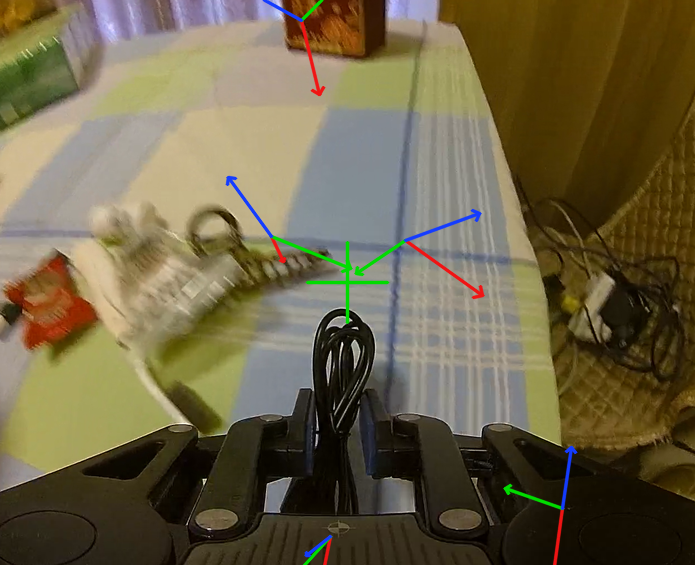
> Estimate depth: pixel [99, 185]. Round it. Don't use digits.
Thirty-two centimetres
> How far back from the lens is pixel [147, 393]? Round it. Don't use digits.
Twenty-one centimetres
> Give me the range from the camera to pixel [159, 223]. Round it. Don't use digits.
Twenty-eight centimetres
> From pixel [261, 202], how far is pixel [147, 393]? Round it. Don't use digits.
Sixteen centimetres
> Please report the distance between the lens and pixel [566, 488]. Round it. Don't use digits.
Six centimetres
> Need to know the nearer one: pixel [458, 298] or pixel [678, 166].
Pixel [458, 298]
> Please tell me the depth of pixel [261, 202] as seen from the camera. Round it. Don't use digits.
Thirty centimetres
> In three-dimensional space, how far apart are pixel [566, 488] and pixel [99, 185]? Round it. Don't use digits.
Thirty-nine centimetres
